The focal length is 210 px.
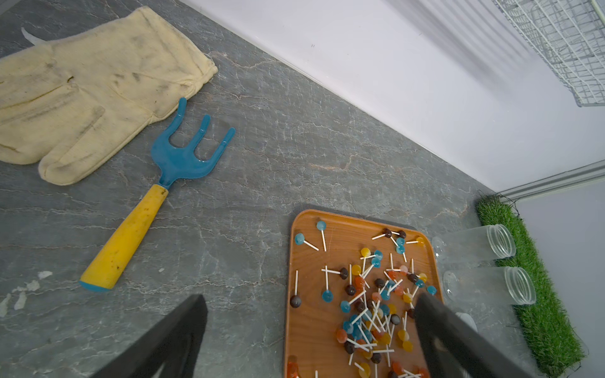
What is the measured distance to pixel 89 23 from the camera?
274 millimetres

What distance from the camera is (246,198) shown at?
0.29 metres

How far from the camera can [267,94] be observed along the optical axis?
14.86 inches

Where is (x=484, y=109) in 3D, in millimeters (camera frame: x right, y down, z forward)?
(415, -168, 490)

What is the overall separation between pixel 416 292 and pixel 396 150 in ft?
0.95

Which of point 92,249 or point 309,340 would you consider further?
point 309,340

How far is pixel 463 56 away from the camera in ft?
1.35

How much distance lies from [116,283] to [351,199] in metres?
0.33

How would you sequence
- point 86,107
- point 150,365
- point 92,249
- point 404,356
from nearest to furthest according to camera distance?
point 150,365, point 92,249, point 86,107, point 404,356

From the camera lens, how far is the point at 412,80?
46.4cm

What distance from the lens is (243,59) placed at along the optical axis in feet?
1.25

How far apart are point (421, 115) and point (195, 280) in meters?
0.57

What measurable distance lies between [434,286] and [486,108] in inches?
15.62

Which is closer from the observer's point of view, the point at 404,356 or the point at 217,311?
the point at 217,311

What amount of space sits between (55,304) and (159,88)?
0.24 metres

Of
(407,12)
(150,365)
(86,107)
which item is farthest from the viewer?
(407,12)

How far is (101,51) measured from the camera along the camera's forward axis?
0.854 feet

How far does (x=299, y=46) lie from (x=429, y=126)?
1.223ft

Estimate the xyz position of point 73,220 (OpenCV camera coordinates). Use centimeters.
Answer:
(-22.4, 3.0, 20.5)

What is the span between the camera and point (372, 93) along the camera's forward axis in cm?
50.0

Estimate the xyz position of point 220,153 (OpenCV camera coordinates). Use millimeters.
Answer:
(-116, -42, 291)

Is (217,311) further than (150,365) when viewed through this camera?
Yes

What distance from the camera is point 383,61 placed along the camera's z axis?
442mm
